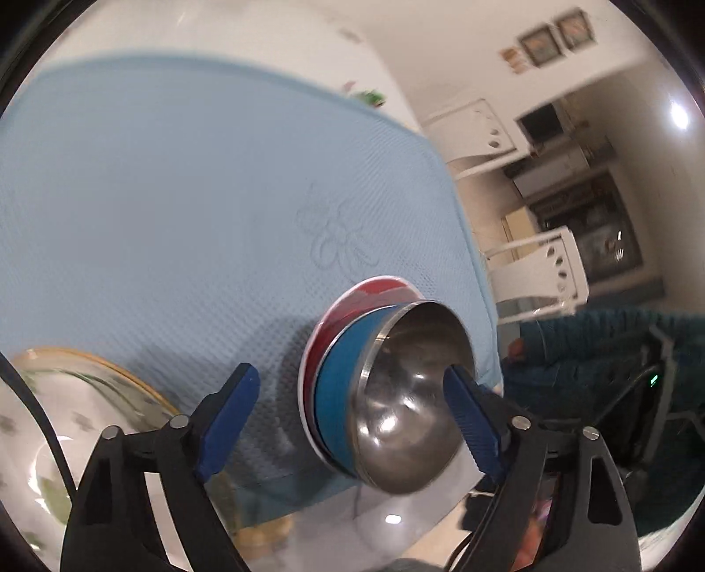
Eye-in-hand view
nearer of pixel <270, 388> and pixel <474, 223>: pixel <270, 388>
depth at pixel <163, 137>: 16.1 centimeters
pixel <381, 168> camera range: 32.2 centimeters
